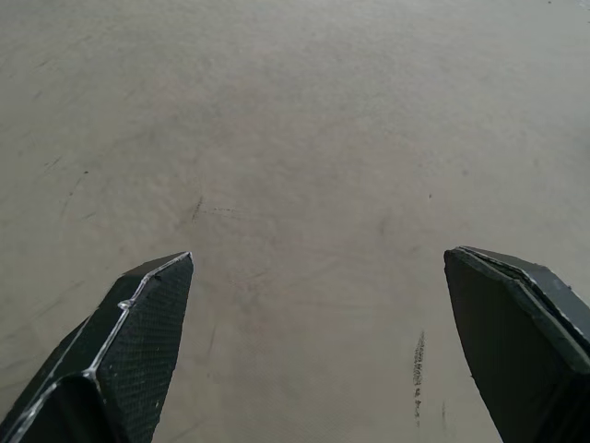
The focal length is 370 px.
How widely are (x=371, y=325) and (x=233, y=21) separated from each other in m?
0.18

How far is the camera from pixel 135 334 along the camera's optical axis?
68mm

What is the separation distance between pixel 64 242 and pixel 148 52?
0.11 metres

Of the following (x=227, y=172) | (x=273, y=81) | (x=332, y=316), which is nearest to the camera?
(x=332, y=316)

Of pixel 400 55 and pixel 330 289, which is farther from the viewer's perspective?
pixel 400 55

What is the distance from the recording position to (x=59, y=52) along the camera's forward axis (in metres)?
0.18

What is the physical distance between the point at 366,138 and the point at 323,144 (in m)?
0.02

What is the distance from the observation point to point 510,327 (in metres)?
0.07

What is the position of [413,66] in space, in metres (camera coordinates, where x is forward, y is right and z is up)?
(0.202, 0.069, 0.086)

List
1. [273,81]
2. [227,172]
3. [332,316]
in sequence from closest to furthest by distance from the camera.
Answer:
[332,316], [227,172], [273,81]

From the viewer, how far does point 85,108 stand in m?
0.17

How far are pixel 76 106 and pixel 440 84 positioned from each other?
0.18 metres

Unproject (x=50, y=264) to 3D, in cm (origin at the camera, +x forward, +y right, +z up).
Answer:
(12.8, -8.5, -1.5)

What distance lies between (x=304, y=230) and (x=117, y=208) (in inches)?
2.91

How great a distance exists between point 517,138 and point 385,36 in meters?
0.09

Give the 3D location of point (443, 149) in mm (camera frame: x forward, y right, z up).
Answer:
(175, 75, 35)

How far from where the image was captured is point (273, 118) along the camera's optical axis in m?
0.17

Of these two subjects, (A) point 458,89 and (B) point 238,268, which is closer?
(B) point 238,268

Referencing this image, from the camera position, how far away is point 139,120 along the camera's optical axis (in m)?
0.17

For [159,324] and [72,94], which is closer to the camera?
[159,324]

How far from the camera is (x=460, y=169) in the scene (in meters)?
0.17

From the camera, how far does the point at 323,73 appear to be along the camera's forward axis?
19.1cm

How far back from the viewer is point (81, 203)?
14.2 centimetres
